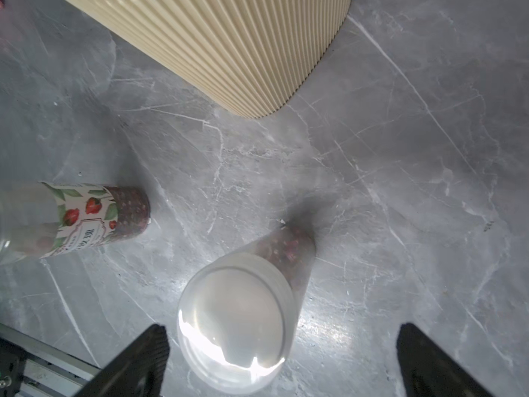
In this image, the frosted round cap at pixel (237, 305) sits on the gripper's left.
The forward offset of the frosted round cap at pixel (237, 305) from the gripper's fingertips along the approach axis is 0.02 m.
